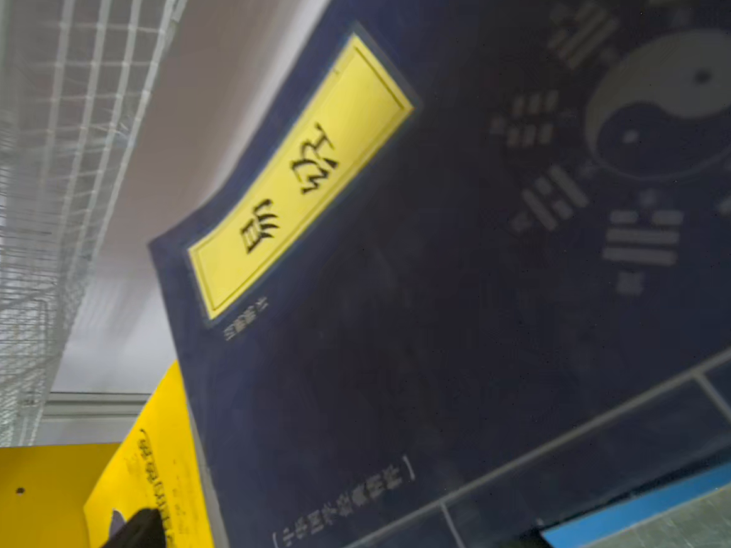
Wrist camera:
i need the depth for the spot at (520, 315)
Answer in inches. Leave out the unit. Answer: 3.7
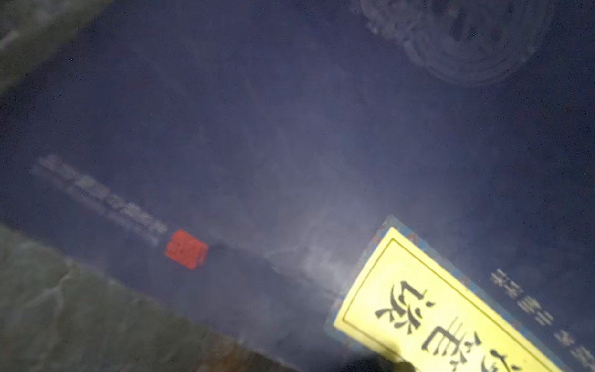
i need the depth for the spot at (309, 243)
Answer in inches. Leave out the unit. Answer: 3.2
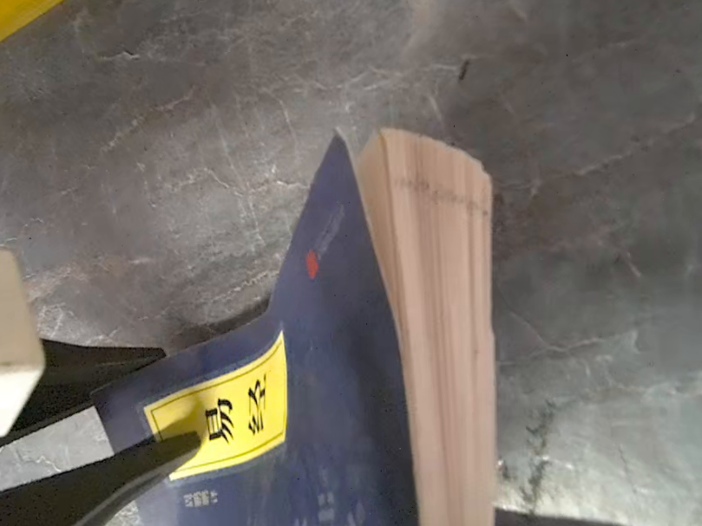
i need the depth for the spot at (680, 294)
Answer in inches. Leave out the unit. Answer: 6.3
